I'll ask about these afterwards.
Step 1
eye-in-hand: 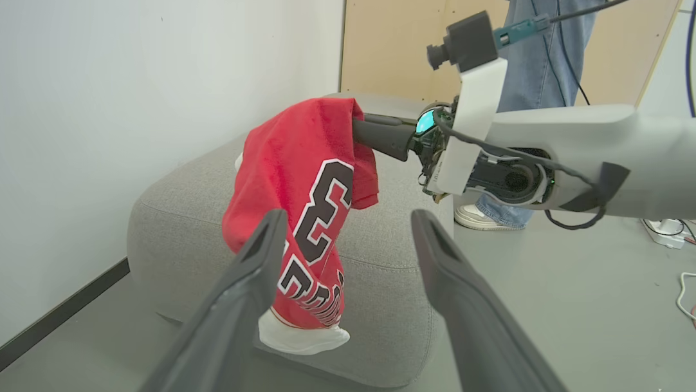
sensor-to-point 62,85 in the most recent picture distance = 60.4 cm
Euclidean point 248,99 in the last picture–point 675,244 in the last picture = 171.1 cm
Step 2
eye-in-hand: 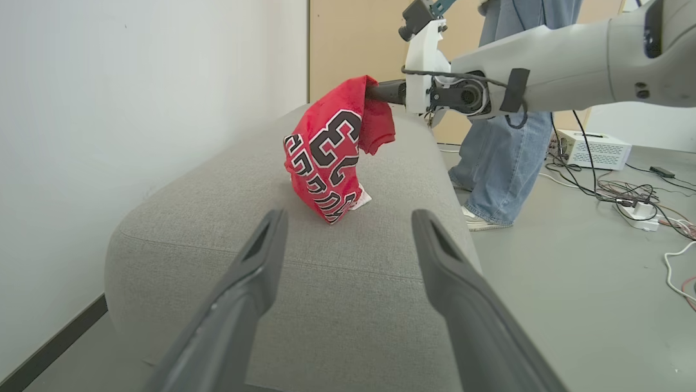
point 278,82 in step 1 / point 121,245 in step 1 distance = 89.3 cm
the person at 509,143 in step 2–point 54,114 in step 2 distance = 112.5 cm
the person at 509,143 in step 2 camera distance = 95.9 cm
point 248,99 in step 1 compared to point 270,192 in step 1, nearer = point 270,192 in step 1
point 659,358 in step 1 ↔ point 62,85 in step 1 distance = 143.5 cm
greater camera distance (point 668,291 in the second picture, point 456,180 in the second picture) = point 456,180 in the second picture
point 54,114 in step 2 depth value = 57.1 cm
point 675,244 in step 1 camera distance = 109.1 cm
